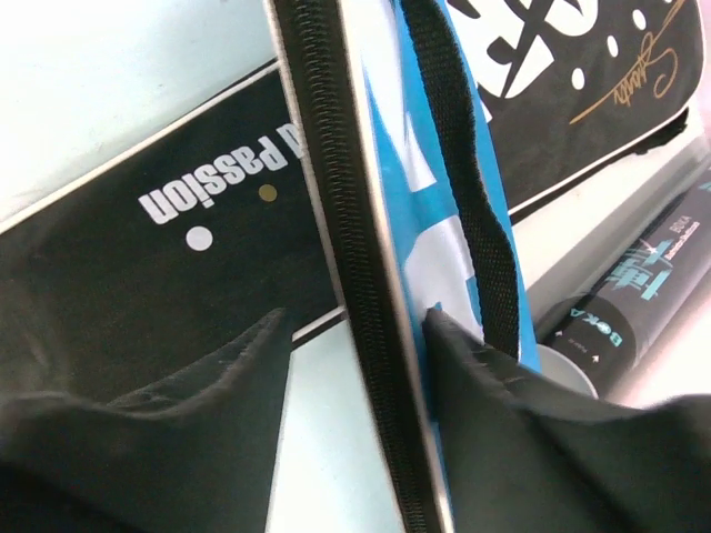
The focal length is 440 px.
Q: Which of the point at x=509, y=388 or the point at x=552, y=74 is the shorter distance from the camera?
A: the point at x=509, y=388
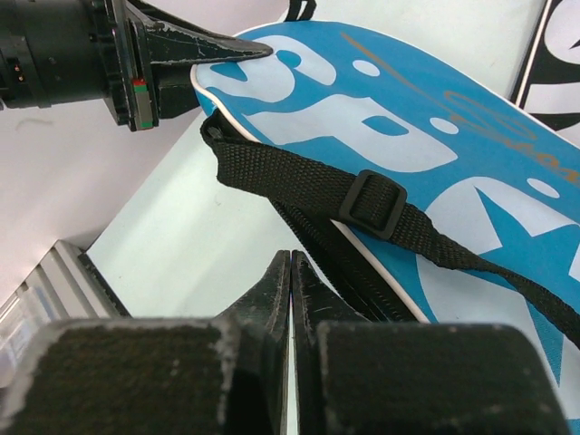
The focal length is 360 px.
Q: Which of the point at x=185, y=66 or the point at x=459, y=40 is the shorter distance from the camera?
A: the point at x=185, y=66
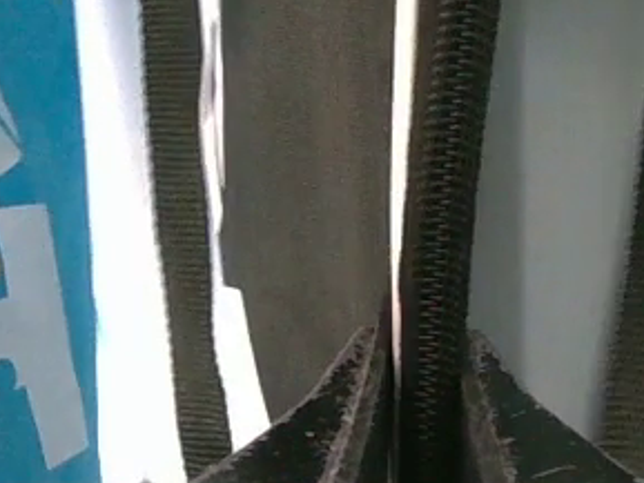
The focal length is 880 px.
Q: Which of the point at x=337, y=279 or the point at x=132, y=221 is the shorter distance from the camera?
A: the point at x=337, y=279
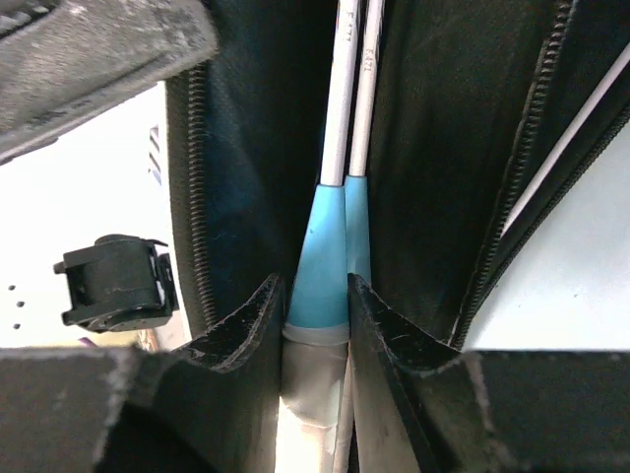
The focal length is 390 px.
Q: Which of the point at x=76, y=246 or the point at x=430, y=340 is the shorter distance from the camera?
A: the point at x=430, y=340
